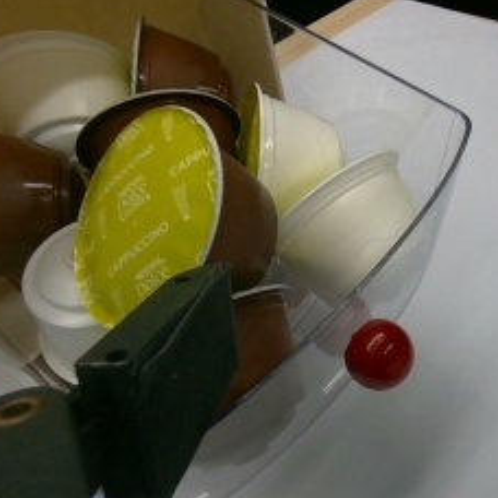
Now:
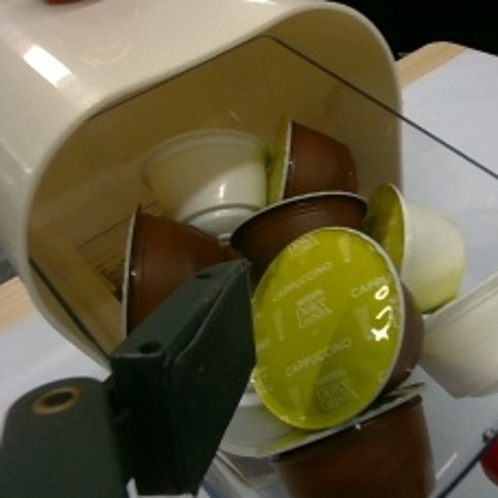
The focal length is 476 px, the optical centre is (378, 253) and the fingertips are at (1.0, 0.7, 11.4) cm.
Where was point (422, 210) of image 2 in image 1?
[289, 108]
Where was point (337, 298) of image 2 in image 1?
[156, 180]
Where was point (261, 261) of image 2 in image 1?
[95, 163]
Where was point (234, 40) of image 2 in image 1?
out of view
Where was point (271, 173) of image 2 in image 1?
[130, 85]
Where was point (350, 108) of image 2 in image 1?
[219, 11]
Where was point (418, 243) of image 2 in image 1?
[281, 141]
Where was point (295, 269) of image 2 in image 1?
[121, 161]
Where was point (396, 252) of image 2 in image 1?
[254, 150]
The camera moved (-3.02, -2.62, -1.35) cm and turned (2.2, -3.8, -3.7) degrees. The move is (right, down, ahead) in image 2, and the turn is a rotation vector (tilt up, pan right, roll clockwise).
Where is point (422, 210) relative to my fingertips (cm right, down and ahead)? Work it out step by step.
Match in image 1: (289, 108)
Lens distortion: small
Corrected for the turn = (289, 108) rotated by (-2.2, 3.8, 3.7) degrees = (331, 125)
Parallax in x = 331 - 422 = -91 px
Pixels from centre = 331 - 378 = -47 px
Depth = (focal length * move right - pixels from centre * move ahead) / parallax = (476 * (-3.02) - (-47) * (-1.35)) / (-91) = (-1437.52 - 63.45) / (-91) = -1500.97 / (-91) = 16.5 cm
Right of the camera = (x - centre x) * depth / focal length = (422 - 378) * 16.5 / 476 = 1.5 cm
Down from the camera = (y - centre y) * depth / focal length = (210 - 253) * 16.5 / 476 = -1.5 cm
Offset = (right, down, depth) - fingertips = (1.5, -1.5, 16.5) - (1.0, 0.7, 11.4) = (0.5, -2.2, 5.1) cm
Would the fingertips close on that exact spot? no
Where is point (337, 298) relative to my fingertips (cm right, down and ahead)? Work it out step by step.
Match in image 1: (156, 180)
Lens distortion: small
Corrected for the turn = (156, 180) rotated by (-2.2, 3.8, 3.7) degrees = (199, 188)
Parallax in x = 199 - 337 = -138 px
Pixels from centre = 199 - 378 = -179 px
Depth = (focal length * move right - pixels from centre * move ahead) / parallax = (476 * (-3.02) - (-179) * (-1.35)) / (-138) = (-1437.52 - 241.65) / (-138) = -1679.17 / (-138) = 12.2 cm
Right of the camera = (x - centre x) * depth / focal length = (337 - 378) * 12.2 / 476 = -1.1 cm
Down from the camera = (y - centre y) * depth / focal length = (298 - 253) * 12.2 / 476 = 1.2 cm
Offset = (right, down, depth) - fingertips = (-1.1, 1.2, 12.2) - (1.0, 0.7, 11.4) = (-2.1, 0.5, 0.8) cm
Would the fingertips close on that exact spot? maybe
